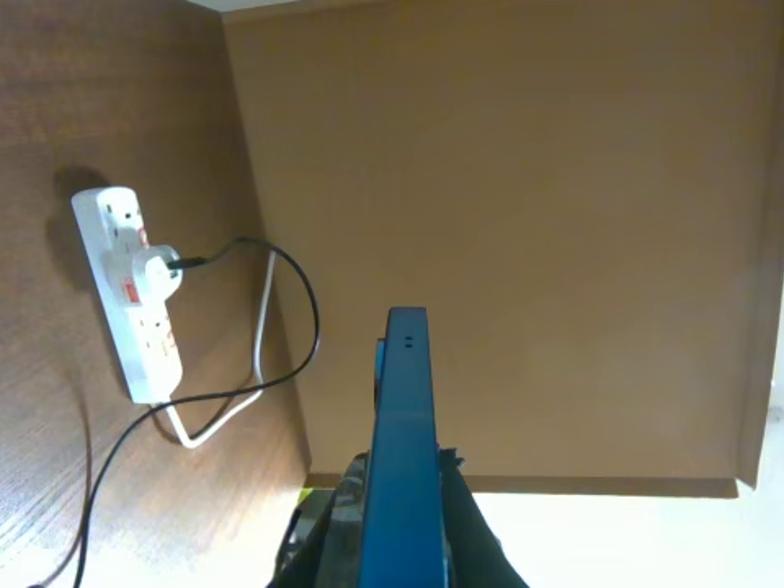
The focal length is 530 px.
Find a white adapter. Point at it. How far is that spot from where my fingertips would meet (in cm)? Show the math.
Where the fingertips would meet: pixel (408, 483), depth ≈ 9.5 cm
White adapter: pixel (136, 280), depth ≈ 45.1 cm
Forward = object depth − fingertip depth = 45.1 − 9.5 = 35.6 cm
Right of the fingertips ≈ -23.6 cm
Down from the fingertips ≈ -4.7 cm
Total distance = √(forward² + right² + down²) = √(35.6² + (-23.6)² + (-4.7)²) = 43.0 cm
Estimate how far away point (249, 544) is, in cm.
73.9
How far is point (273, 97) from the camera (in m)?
0.799
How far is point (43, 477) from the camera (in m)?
0.401
